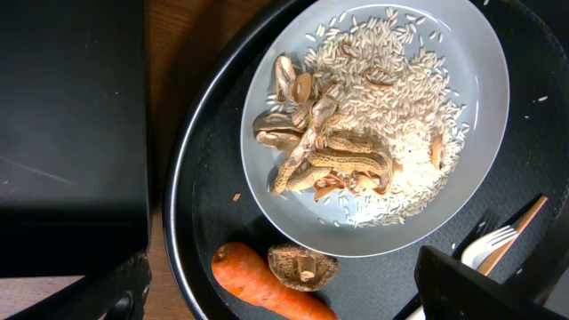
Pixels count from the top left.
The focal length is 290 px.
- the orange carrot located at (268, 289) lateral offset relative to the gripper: Left by 1.3 cm.
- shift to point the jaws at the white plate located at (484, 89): Right by 14.2 cm, up by 2.9 cm.
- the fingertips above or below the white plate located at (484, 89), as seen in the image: Below.
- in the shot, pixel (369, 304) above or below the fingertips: Below.
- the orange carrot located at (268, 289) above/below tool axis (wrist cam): Down by 10.7 cm.
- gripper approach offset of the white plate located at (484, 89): 13.5 cm.
